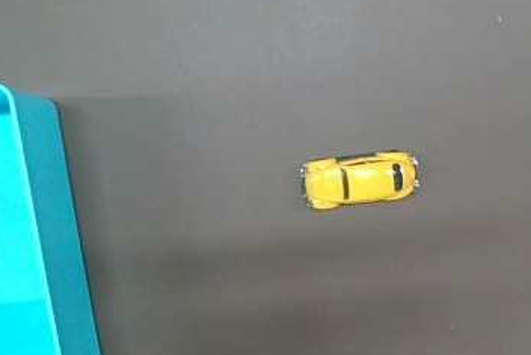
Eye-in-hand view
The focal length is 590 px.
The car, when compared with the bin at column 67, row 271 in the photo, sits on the right.
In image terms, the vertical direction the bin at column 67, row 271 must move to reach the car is up.
